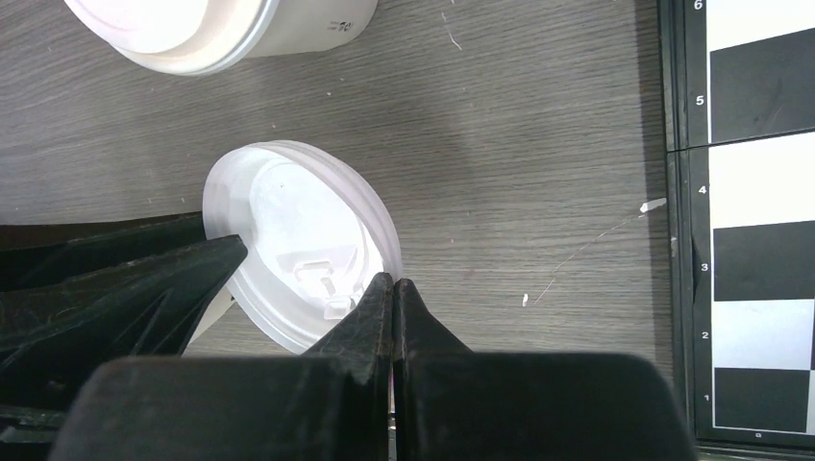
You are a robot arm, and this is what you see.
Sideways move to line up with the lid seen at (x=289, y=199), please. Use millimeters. Left 41 millimeters
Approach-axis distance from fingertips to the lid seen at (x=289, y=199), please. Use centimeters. Roughly 3.4 centimeters
